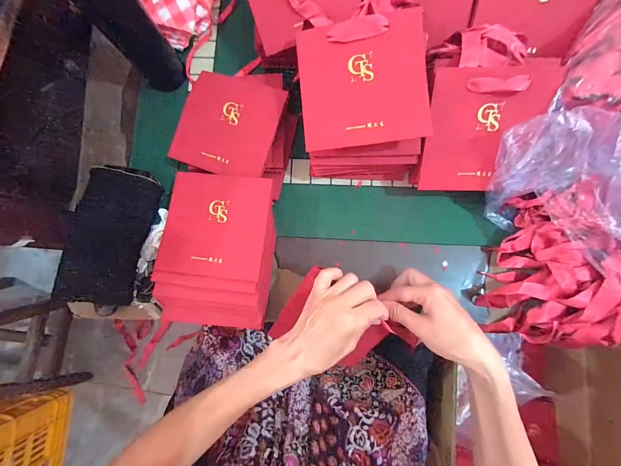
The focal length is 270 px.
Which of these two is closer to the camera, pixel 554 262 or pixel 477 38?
pixel 477 38

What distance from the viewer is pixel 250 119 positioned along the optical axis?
1.239ft

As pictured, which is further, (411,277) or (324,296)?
(411,277)

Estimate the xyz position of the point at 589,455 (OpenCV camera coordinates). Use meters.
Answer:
(0.583, 0.464, 0.564)

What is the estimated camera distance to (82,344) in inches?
33.18

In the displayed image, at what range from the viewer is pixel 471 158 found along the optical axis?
0.340 m

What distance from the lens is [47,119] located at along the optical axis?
1.248 feet

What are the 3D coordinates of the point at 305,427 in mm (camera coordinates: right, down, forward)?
(-8, 278, 386)

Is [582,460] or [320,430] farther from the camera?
[582,460]

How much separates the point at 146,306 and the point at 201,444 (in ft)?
0.670

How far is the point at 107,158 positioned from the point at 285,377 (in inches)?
16.88

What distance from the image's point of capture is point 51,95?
37.8cm

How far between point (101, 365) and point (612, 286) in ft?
4.084

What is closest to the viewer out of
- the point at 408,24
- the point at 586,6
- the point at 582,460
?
the point at 408,24

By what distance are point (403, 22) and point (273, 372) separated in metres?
0.402

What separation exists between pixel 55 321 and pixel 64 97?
0.689 m

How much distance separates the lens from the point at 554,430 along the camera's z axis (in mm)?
632

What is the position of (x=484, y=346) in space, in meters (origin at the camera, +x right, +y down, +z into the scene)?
(0.176, 0.115, 0.273)

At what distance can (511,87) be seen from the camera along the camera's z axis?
301mm

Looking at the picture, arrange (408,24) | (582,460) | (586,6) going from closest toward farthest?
(408,24) → (586,6) → (582,460)

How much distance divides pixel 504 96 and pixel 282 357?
386mm

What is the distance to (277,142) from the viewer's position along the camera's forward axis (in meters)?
0.390

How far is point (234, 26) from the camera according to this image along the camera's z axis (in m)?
0.446
